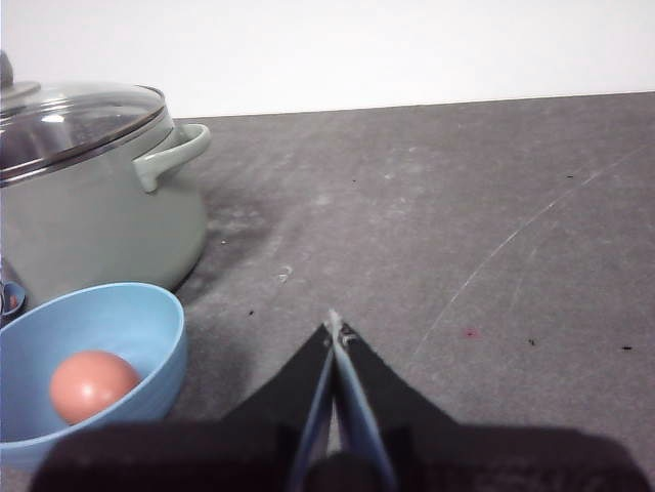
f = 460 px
Tell me how far into the scene the small rounded egg near (93,384) sits, measured from the camera. [cm] Roughly is fine. Write numbers in words. Answer: twenty-five centimetres
How far back from the lens is the surface at (187,41)? [cm] Roughly is fine. Write numbers in words. Answer: seventy-eight centimetres
When you look at this picture and think about how far things are from the camera, which would you say is nearer, the surface at (619,82) or the surface at (406,283)? Answer: the surface at (406,283)
what depth is the surface at (241,165) at
[cm] Roughly is fine. Write numbers in words. Answer: sixty-two centimetres
